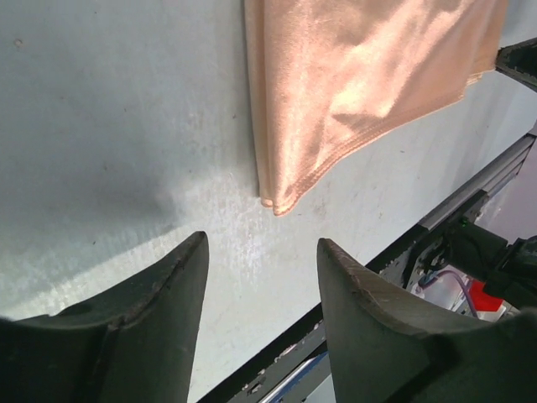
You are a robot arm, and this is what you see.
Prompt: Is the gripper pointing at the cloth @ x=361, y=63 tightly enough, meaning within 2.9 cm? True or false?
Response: False.

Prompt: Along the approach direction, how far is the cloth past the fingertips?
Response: About 9.1 cm.

